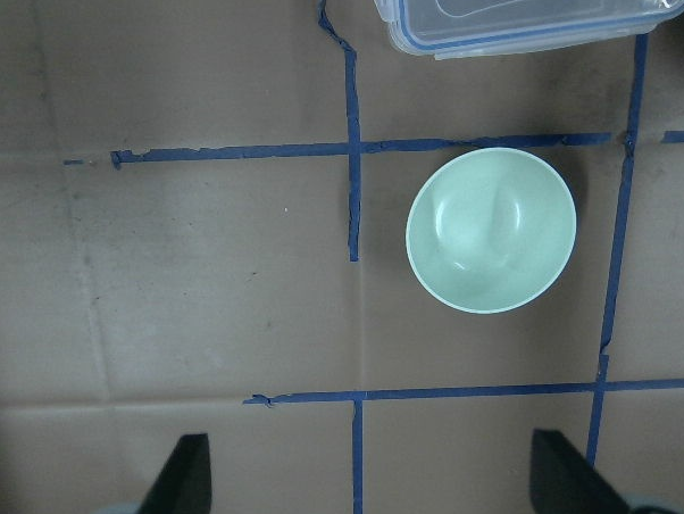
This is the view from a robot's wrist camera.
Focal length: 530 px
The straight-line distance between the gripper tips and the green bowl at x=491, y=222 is 13.2 in.
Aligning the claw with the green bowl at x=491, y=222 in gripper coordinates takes 5.0 in to the right and 2.0 in up.
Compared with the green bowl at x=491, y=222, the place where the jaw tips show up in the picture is lower.
